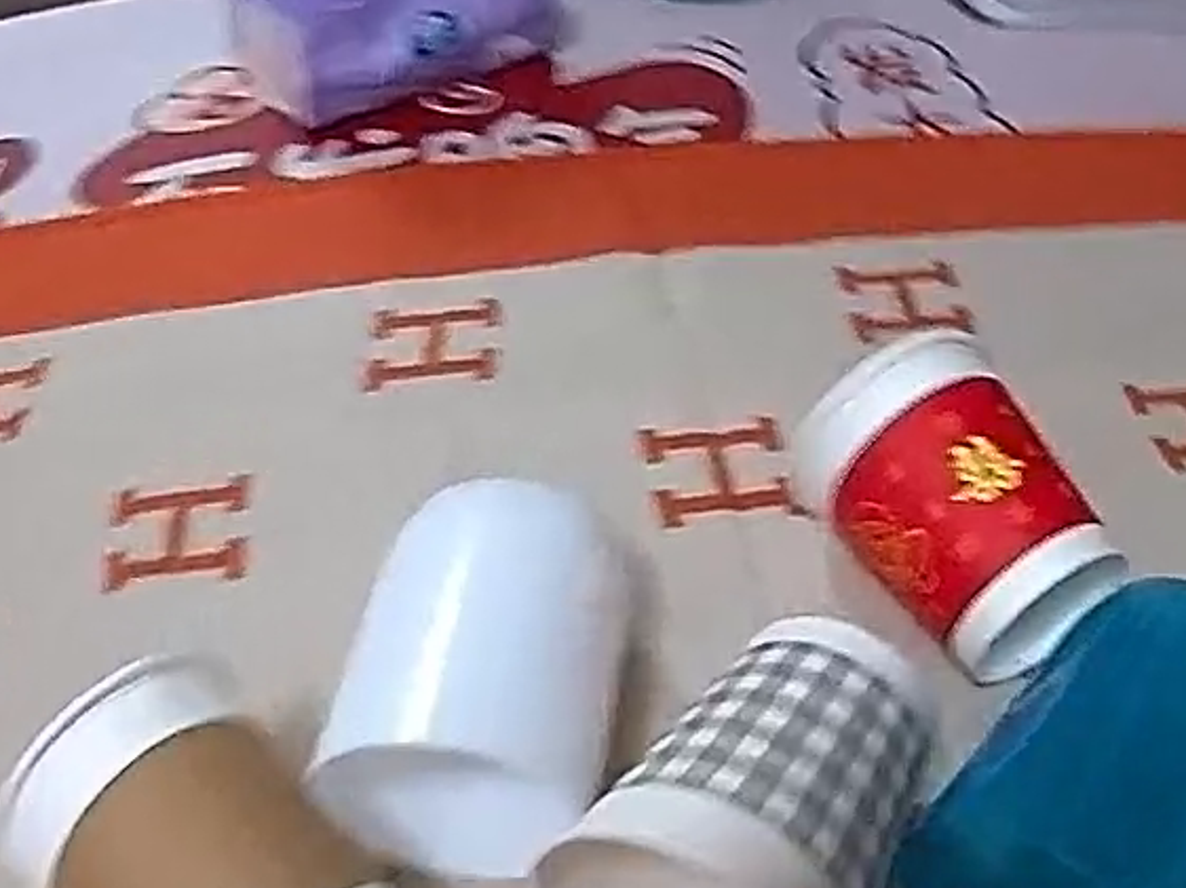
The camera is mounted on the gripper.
Toward the brown paper cup at pixel (146, 813): must the white cup at pixel (463, 745) shift left or right in the frame?
Answer:
Left.
Across the image, toward the white cup at pixel (463, 745), which way does the red cup at pixel (921, 460) need to go? Left or right?
Answer:
Left.
The blue cup at pixel (1085, 851) is where the brown paper cup at pixel (146, 813) has to end up. Which way does it move, left or right?
Answer:
Right.
Is the gripper opening of 10 centimetres too narrow to fit around the white cup at pixel (463, 745)? (Y/N)
Answer:
N.
Regarding the picture, is the red cup at pixel (921, 460) down or up from the blue cup at pixel (1085, 851)?
Answer:
Up.
